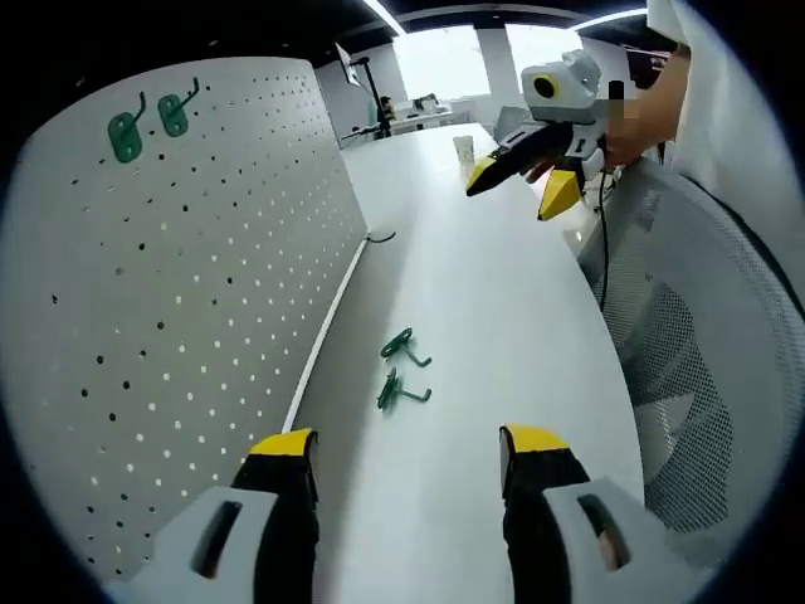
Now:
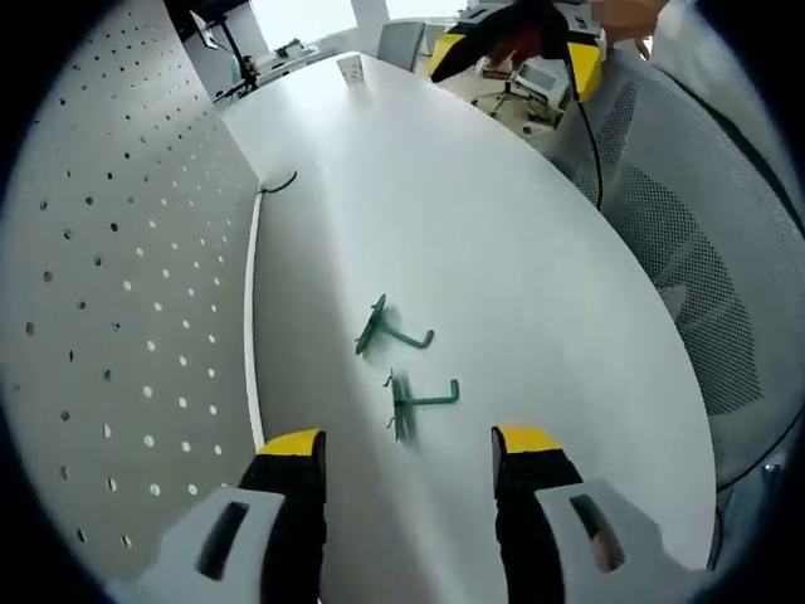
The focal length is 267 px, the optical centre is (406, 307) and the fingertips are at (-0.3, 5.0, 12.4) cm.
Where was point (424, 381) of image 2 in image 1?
[412, 384]
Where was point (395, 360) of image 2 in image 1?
[401, 367]
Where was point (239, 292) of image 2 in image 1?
[317, 320]
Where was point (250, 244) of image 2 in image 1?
[344, 280]
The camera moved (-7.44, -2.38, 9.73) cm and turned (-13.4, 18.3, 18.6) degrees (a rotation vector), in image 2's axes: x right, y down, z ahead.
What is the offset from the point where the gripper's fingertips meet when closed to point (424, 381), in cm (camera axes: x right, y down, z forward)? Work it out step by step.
In image 1: (412, 384)
Lens distortion: small
With the camera's turn undone = (412, 384) rotated by (13.4, -18.3, -18.6) degrees = (342, 329)
Disparity in x = 342 - 424 = -82 px
Pixels from centre = 342 - 406 = -64 px
Depth = (focal length * move right - pixels from centre * move ahead) / disparity = (267 * (-7.44) - (-64) * 9.73) / (-82) = (-1986.48 - (-622.72)) / (-82) = -1363.76 / (-82) = 16.6 cm
Right of the camera: about 1.2 cm
Down from the camera: about 4.8 cm
From the fingertips = (right, down, depth) - fingertips = (1.2, 4.8, 16.6) - (-0.3, 5.0, 12.4) = (1.5, -0.2, 4.2) cm
Between the fingers? no
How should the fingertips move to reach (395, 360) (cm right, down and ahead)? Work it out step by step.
In image 1: (401, 367)
Lens distortion: small
With the camera's turn undone = (401, 367) rotated by (13.4, -18.3, -18.6) degrees = (325, 318)
Disparity in x = 325 - 395 = -70 px
Pixels from centre = 325 - 406 = -81 px
Depth = (focal length * move right - pixels from centre * move ahead) / disparity = (267 * (-7.44) - (-81) * 9.73) / (-70) = (-1986.48 - (-788.13)) / (-70) = -1198.35 / (-70) = 17.1 cm
Right of the camera = (x - centre x) * depth / focal length = (395 - 406) * 17.1 / 267 = -0.7 cm
Down from the camera = (y - centre y) * depth / focal length = (360 - 307) * 17.1 / 267 = 3.4 cm
From the fingertips = (right, down, depth) - fingertips = (-0.7, 3.4, 17.1) - (-0.3, 5.0, 12.4) = (-0.4, -1.6, 4.7) cm
Between the fingers? no
